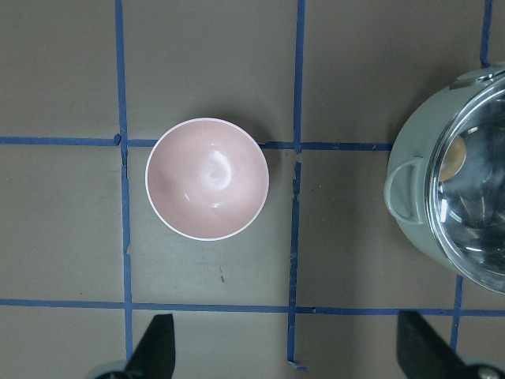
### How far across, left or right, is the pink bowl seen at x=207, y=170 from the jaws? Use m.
That's 0.079m to the left.

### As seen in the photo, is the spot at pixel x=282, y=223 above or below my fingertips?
The spot at pixel x=282, y=223 appears above the fingertips in the photo.

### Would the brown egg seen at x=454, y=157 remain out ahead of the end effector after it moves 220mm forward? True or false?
true

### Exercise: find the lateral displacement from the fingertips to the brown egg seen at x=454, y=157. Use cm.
Looks like 22.0cm to the right.

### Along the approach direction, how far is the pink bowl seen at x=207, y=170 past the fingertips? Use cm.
34.7cm more.

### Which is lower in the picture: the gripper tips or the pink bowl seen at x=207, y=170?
The gripper tips are lower in the picture.

